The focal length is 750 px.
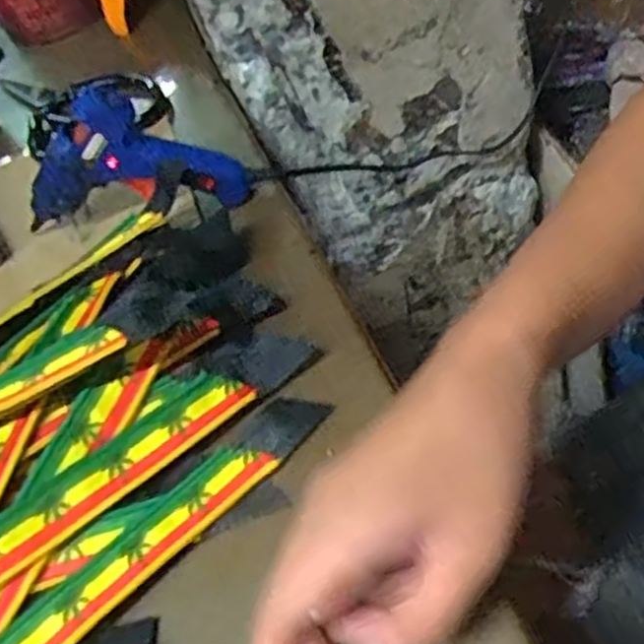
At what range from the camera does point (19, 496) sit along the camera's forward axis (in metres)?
0.362

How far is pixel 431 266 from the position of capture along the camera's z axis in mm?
663

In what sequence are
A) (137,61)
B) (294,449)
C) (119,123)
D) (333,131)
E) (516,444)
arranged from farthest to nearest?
(137,61) > (333,131) > (119,123) > (294,449) > (516,444)

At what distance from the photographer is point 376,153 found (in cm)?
55.0

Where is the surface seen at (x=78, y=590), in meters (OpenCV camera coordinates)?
(-0.104, 0.115, 0.343)

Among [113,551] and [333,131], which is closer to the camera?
[113,551]

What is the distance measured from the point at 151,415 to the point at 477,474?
0.186 m

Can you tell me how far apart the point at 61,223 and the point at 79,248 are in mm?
21

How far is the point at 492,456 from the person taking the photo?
0.823ft

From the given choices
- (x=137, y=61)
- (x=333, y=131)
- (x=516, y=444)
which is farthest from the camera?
(x=137, y=61)

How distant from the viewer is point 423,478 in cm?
25.0

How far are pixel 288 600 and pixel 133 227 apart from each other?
0.273 metres

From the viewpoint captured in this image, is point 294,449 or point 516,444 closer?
point 516,444

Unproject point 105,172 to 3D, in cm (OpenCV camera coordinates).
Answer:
(-12.8, -9.0, 46.5)

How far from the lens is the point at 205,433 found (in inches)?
14.76

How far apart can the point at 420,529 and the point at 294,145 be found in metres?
0.410

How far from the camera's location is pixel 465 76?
52.6 cm

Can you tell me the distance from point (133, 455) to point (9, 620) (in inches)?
3.24

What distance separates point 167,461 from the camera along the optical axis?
0.370m

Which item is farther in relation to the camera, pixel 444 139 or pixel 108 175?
pixel 444 139

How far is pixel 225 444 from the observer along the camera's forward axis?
37.2 cm

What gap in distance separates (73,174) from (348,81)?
7.24 inches

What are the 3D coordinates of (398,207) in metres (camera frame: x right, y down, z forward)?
(0.061, -0.092, 0.596)
